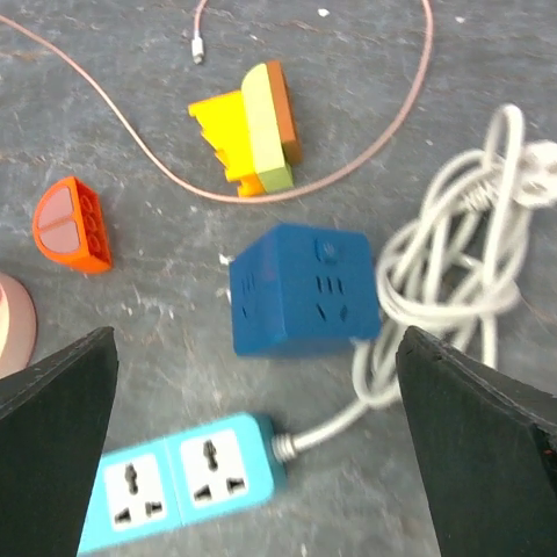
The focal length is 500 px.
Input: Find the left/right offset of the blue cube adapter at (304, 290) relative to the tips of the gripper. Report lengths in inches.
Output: 1 in right.
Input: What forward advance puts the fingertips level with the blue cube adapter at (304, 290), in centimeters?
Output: 7 cm in the pointing direction.
